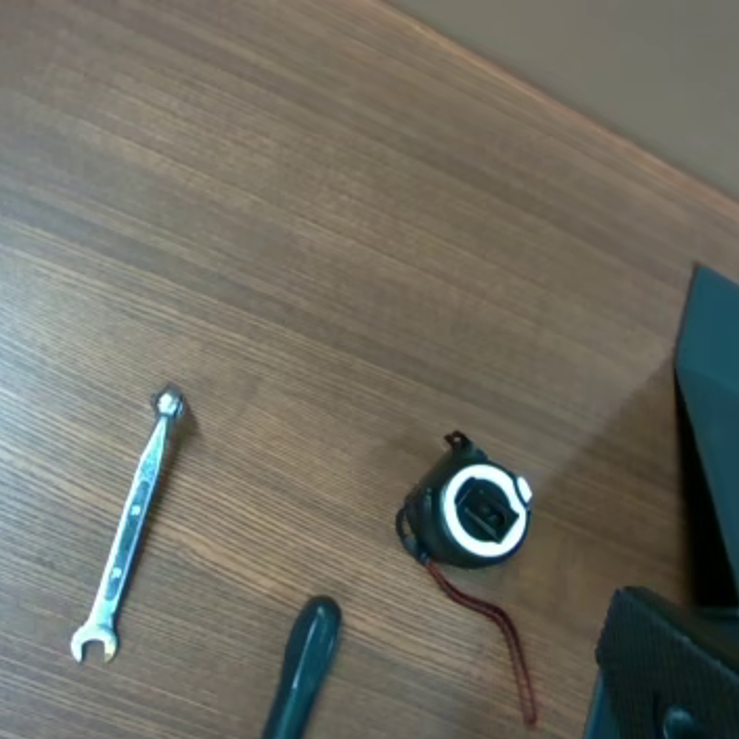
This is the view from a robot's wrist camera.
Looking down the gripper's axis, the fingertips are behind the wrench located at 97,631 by 0.152 meters.
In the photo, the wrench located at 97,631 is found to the left of the gripper.
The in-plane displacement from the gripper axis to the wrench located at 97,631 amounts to 0.084 meters left and 0.163 meters down.
